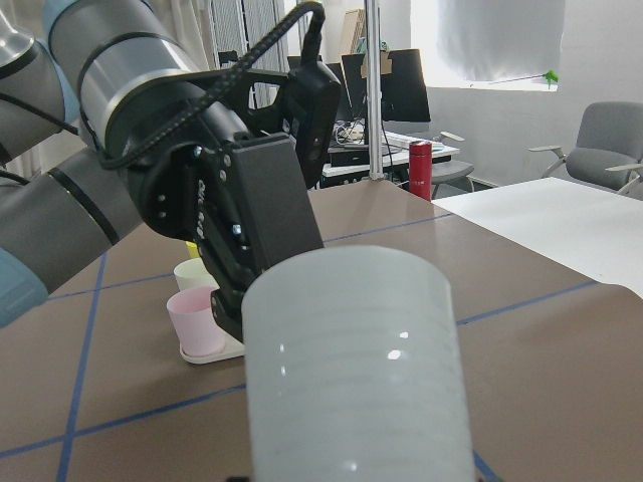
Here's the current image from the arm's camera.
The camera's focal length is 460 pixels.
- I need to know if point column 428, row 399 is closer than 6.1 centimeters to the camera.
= Nope
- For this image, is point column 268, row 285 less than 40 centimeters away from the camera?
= Yep
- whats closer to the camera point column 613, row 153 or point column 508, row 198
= point column 508, row 198
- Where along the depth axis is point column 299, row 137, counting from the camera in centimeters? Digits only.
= 31.5
